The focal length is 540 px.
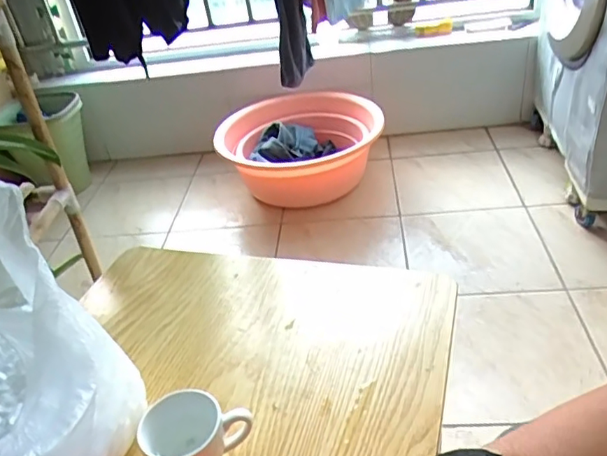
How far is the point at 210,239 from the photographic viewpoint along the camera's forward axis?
139.2cm

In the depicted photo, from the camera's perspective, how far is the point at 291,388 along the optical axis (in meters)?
0.462

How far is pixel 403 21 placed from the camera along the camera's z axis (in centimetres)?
156.0

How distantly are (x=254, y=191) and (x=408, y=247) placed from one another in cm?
44.1

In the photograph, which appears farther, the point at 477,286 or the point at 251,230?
the point at 251,230

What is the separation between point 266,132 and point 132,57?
396mm

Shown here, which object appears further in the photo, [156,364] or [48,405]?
[156,364]

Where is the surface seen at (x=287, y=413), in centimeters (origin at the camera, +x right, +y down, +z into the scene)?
(-1.3, 15.1, 44.2)

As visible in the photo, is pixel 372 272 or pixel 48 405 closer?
pixel 48 405

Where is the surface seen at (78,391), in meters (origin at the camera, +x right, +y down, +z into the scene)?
(-0.140, 0.101, 0.338)

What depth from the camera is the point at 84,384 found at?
341mm

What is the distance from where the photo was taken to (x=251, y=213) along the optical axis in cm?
145.4

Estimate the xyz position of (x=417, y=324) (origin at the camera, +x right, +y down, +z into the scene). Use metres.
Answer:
(0.106, 0.089, 0.507)

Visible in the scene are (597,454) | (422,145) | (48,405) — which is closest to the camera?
(597,454)

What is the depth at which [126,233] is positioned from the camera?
1.444 m

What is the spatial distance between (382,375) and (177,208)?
3.763 ft

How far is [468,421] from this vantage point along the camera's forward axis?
911 millimetres

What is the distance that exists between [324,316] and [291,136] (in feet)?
3.488

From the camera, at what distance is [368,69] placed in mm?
1566

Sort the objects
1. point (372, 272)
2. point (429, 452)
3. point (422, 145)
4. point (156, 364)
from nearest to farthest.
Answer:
1. point (429, 452)
2. point (156, 364)
3. point (372, 272)
4. point (422, 145)

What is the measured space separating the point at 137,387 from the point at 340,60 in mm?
1343

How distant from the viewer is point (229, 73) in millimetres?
1524

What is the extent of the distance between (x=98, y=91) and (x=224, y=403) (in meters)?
1.393
